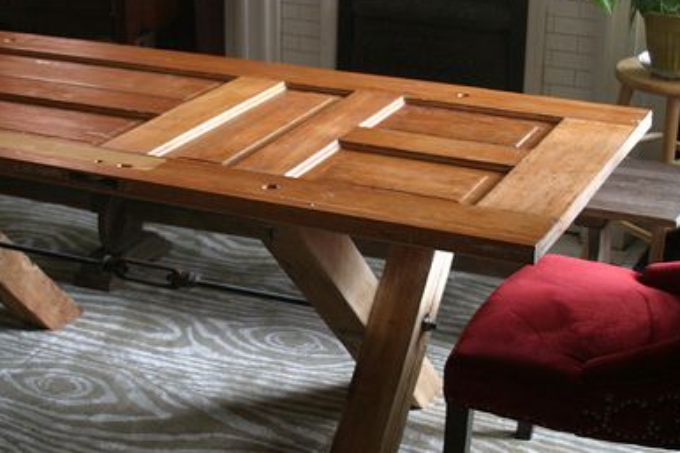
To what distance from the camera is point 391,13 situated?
4503 mm

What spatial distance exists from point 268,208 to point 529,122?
71 cm

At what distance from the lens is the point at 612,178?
3422mm

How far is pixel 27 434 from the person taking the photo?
117 inches

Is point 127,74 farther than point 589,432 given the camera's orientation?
Yes

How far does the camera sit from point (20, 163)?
2411mm

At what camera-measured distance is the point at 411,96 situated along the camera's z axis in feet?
9.44

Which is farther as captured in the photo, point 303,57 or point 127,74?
point 303,57

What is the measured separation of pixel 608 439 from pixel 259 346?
48.5 inches

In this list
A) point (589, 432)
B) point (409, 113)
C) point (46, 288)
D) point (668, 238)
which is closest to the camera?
point (589, 432)

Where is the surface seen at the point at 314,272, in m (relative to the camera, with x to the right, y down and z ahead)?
(-0.05, 0.09, 2.65)

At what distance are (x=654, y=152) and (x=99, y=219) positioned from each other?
1726mm

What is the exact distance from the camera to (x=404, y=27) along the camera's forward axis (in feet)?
14.8

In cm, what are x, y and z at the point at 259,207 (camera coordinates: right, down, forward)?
(-13, -3, 225)

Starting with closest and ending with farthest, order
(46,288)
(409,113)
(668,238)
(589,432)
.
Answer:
1. (589,432)
2. (409,113)
3. (46,288)
4. (668,238)

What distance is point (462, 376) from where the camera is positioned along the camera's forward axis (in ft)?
7.76

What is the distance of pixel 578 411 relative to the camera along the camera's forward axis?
7.54 ft

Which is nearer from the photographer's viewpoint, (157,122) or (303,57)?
(157,122)

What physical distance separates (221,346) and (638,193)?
3.45 feet

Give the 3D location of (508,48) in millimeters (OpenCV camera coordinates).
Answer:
(526, -556, 4437)

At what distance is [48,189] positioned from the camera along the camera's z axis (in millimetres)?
4502

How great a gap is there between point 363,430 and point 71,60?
1144 millimetres

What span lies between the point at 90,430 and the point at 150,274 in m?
0.89
